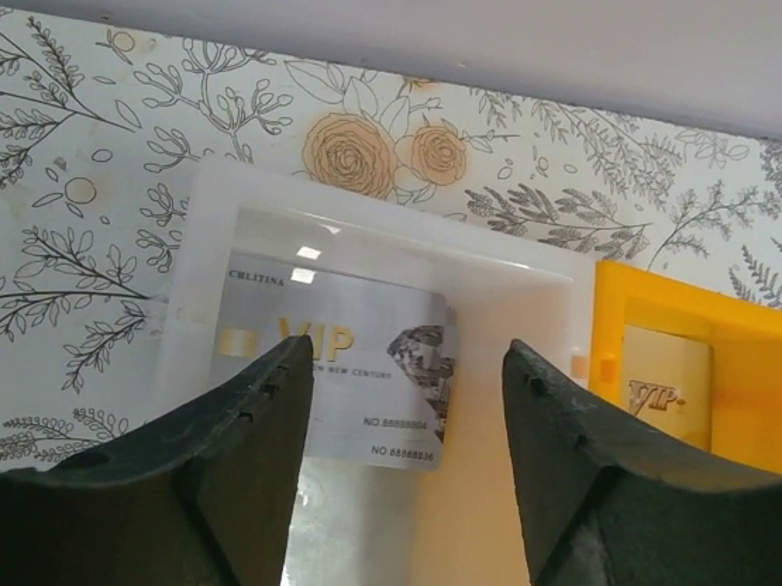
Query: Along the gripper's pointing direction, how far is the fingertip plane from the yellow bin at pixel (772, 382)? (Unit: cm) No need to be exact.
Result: 4 centimetres
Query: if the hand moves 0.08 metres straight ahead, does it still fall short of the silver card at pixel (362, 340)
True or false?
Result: false
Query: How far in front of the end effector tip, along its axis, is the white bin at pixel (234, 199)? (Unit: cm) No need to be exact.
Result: 2 centimetres
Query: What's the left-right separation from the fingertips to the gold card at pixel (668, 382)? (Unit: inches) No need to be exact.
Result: right 4 inches
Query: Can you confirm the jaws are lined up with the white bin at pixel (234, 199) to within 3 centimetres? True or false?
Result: false
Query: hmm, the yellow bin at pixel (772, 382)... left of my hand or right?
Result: right
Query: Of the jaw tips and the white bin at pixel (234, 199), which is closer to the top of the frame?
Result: the white bin at pixel (234, 199)
